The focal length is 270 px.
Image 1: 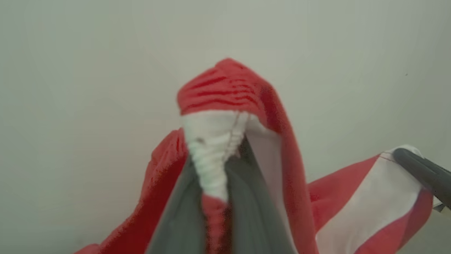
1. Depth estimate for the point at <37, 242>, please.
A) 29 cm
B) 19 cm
A
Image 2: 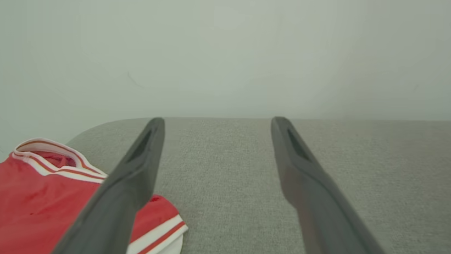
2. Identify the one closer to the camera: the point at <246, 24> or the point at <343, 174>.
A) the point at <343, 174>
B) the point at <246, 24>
A
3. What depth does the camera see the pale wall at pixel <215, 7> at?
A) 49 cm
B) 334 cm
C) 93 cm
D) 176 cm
A
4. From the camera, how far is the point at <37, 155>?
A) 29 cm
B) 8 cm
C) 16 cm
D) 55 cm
A
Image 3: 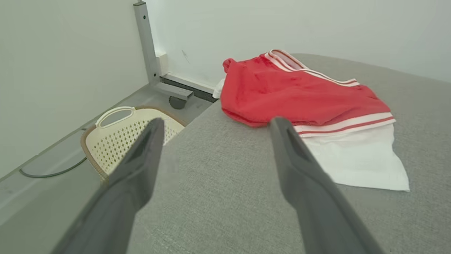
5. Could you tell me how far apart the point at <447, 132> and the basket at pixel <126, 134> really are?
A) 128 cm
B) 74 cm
B
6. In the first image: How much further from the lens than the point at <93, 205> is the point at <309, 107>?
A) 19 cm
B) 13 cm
B
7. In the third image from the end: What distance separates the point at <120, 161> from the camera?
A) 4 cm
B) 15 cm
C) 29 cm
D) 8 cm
C
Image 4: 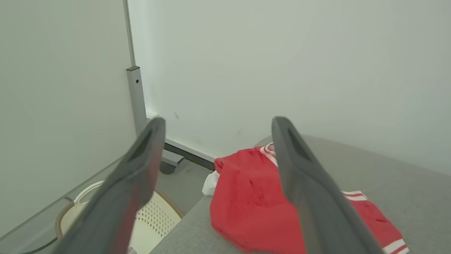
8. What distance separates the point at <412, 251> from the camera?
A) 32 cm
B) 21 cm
A
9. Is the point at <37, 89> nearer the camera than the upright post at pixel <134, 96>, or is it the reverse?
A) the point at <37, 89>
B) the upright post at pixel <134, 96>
A
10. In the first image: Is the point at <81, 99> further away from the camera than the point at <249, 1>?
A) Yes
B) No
B
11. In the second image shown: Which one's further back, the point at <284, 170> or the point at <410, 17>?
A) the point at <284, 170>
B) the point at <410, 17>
B
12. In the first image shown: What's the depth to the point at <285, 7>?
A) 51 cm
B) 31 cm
B
